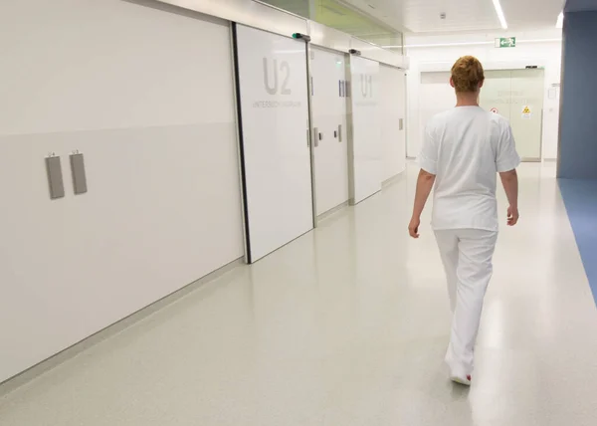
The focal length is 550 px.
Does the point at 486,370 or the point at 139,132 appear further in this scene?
the point at 139,132

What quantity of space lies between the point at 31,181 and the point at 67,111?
508mm

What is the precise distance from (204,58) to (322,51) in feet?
9.79

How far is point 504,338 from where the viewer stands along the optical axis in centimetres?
359

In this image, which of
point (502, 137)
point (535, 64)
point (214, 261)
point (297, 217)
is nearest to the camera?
point (502, 137)

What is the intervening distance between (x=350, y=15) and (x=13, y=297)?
7.37m

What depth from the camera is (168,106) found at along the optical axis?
4328 millimetres

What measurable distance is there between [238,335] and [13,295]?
1.44 m

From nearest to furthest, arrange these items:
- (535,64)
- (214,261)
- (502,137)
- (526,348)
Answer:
(502,137) → (526,348) → (214,261) → (535,64)

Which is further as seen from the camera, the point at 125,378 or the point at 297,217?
the point at 297,217

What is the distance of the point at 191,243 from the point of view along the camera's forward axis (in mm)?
4695

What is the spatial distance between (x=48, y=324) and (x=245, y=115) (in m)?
2.77

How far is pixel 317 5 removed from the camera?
7.48 meters

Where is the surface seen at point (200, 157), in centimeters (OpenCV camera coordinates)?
(-85, -48, 478)

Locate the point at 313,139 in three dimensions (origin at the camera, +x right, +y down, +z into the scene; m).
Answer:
(0.20, -0.95, 7.12)

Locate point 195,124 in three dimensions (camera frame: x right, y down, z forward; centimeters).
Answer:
(-88, -75, 468)

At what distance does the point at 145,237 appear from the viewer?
4.12m

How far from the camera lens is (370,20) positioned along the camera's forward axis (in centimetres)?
1004

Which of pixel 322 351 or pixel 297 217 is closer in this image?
pixel 322 351

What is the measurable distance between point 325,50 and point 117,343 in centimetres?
515

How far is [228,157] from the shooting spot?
5.18 metres

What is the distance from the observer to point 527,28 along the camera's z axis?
12.4 metres

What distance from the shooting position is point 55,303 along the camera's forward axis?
3.35m
